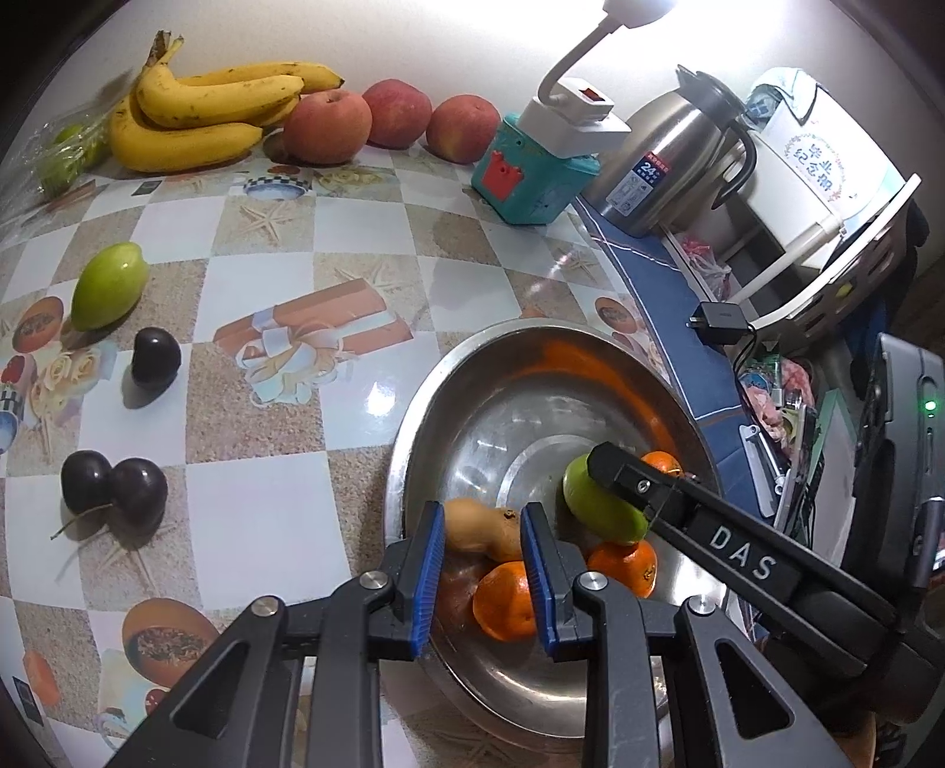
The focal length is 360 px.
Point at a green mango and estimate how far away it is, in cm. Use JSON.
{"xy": [597, 508], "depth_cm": 16.1}
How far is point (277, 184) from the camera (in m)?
0.194
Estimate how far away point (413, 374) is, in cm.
18.5
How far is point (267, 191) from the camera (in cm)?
18.8
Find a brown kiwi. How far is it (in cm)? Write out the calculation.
Pixel: (479, 532)
Opposite edges: (476, 553), (488, 506)
Span in the image = √((488 - 476)² + (553 - 506)²) = 49 px
Actual span ≈ 2.1 cm
Depth = focal length · actual span / span in the image = 360 · 2.1 / 49 = 15.4 cm
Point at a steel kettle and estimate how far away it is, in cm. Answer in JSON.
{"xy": [668, 160], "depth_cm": 32.3}
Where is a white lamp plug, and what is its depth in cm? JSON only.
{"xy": [569, 122], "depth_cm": 18.7}
